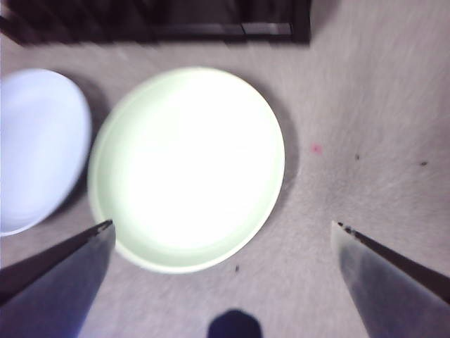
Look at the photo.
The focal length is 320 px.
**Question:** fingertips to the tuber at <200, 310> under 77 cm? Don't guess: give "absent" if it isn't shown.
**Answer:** absent

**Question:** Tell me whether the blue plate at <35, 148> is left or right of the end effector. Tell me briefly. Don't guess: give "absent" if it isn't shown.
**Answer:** Compared with the jaws, the blue plate at <35, 148> is off to the left.

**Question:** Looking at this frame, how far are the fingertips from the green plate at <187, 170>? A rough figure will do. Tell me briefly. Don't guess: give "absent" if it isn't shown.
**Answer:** The distance from the fingertips to the green plate at <187, 170> is 20 cm.

